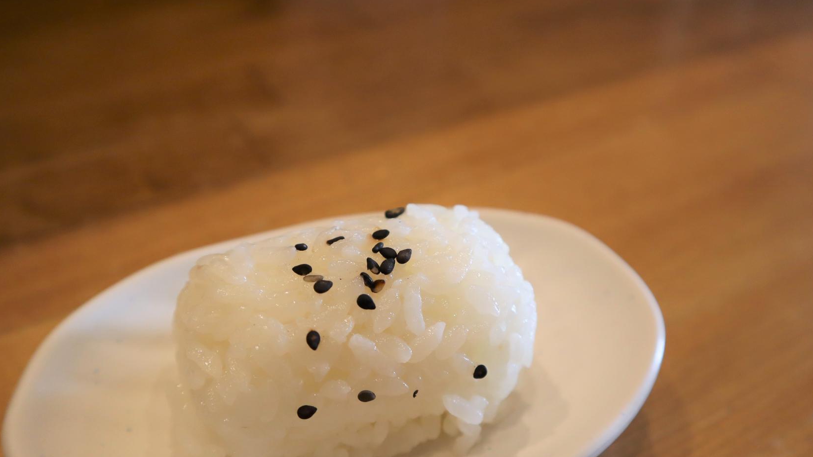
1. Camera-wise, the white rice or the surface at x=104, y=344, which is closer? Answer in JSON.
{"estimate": "white rice"}
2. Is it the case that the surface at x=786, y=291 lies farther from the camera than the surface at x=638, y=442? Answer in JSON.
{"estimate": true}
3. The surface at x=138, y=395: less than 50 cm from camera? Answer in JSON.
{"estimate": true}
